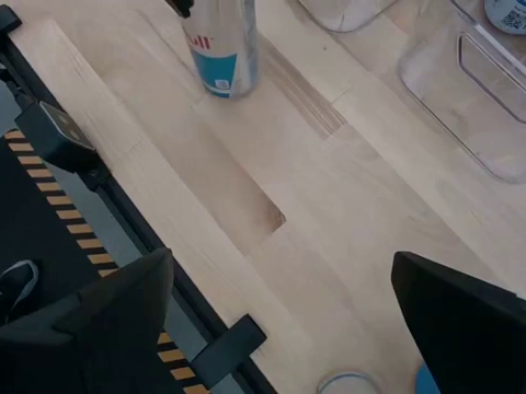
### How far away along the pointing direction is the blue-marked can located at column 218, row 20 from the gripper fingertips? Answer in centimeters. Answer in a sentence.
The blue-marked can located at column 218, row 20 lies ahead of the gripper tips, along the gripper axis, by 14.5 cm.

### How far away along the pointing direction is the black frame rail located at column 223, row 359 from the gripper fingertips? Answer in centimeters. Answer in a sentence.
The black frame rail located at column 223, row 359 lies ahead of the gripper tips, along the gripper axis, by 11.5 cm.

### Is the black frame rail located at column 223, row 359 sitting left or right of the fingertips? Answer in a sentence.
The side of the gripper that the black frame rail located at column 223, row 359 is on is the left.

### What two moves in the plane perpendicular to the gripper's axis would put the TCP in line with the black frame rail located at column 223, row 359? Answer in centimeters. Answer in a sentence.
To center the black frame rail located at column 223, row 359 on the tool axis, the gripper moves 3.2 cm left and 15.4 cm down.

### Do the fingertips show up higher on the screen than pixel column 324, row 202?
No.

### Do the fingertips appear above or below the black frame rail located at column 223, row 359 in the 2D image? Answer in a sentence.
In the 2D image, the fingertips are above the black frame rail located at column 223, row 359.

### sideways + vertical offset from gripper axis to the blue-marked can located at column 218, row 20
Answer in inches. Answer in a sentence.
The sideways and vertical offset from the gripper's axis to the blue-marked can located at column 218, row 20 is 1.2 in left and 3.3 in up.

